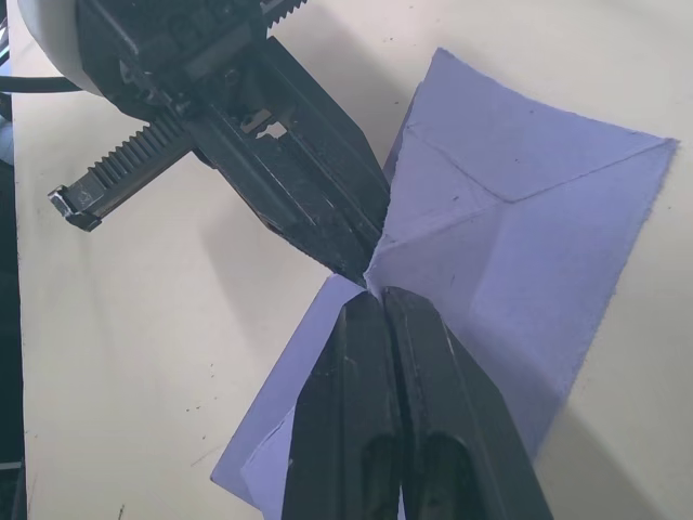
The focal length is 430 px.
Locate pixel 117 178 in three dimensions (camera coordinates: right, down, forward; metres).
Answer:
(-0.063, -0.022, 0.116)

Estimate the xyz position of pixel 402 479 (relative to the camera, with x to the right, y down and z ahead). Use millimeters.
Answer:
(8, 31, 59)

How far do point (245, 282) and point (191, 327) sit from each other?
27mm

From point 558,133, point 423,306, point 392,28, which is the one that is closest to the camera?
point 423,306

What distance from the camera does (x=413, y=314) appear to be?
0.254 ft

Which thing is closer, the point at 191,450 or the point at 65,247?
the point at 191,450

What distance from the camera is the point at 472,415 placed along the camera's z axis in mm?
60

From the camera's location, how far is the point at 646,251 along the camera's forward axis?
108 mm

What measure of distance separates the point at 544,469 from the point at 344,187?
7.7 cm

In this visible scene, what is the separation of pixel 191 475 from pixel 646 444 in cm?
12.5

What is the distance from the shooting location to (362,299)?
0.273 ft

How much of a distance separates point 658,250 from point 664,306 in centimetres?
1.5

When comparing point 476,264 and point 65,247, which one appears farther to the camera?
point 65,247

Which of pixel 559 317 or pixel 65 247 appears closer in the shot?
pixel 559 317

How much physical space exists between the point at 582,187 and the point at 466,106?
0.134ft

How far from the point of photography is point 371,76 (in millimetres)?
175

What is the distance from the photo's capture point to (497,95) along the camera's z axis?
12.8 cm

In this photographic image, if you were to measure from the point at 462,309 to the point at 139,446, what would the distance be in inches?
4.80

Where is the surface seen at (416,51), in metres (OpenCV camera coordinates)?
(0.028, -0.083, 0.170)

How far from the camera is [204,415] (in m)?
0.14

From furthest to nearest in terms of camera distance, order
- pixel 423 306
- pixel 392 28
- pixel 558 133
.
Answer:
pixel 392 28, pixel 558 133, pixel 423 306

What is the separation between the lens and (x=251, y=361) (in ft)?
0.47

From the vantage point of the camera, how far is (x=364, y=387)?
0.06m
